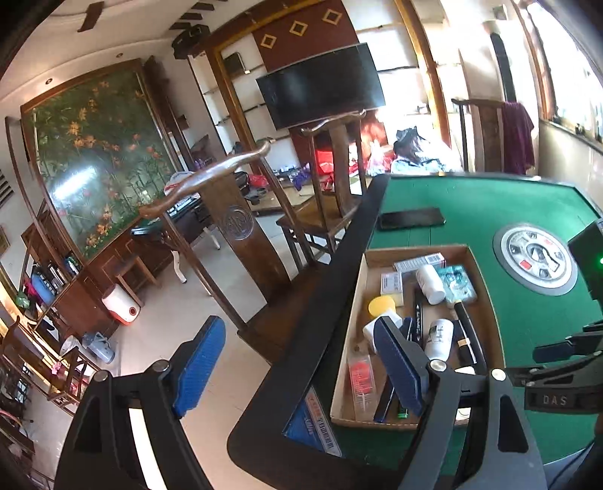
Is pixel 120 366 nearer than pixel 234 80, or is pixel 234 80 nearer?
pixel 120 366

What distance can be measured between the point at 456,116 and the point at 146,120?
11.585ft

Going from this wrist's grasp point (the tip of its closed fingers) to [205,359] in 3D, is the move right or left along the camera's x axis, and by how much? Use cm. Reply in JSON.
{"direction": "left", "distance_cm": 3.8}

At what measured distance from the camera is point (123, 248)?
2033 millimetres

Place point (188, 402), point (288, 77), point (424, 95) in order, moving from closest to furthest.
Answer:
point (188, 402) → point (424, 95) → point (288, 77)

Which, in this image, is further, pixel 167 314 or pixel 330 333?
pixel 167 314

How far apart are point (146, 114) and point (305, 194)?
97.45 inches

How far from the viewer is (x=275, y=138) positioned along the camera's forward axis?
2453 millimetres

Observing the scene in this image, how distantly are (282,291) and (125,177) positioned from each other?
266.0 cm

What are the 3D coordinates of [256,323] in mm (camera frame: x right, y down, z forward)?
(-146, 231, 747)

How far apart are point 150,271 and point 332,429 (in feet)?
9.003

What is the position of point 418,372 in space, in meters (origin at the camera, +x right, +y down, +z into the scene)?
(0.041, 0.040, 0.065)

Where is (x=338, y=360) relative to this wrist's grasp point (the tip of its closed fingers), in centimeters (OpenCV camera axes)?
(5.3, 11.0, 16.3)

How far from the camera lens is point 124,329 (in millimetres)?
1768

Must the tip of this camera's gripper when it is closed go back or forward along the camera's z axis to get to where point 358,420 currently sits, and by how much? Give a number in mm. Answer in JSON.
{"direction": "forward", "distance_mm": 74}

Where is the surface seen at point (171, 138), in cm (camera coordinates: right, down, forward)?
(-178.8, -163.1, 257.9)

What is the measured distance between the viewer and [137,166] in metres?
2.219

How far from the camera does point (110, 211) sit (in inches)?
78.05

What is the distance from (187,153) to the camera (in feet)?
9.087

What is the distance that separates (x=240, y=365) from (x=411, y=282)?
3.777 ft

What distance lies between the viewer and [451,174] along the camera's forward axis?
24.64 inches

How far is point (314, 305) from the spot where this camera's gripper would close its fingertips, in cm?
26.2

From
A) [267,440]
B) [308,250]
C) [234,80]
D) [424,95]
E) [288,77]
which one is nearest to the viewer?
[267,440]

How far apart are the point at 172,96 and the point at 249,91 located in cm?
135.6

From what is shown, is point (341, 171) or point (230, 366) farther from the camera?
point (230, 366)

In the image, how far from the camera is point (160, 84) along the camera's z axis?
2206mm

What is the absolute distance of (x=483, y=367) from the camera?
0.187 m
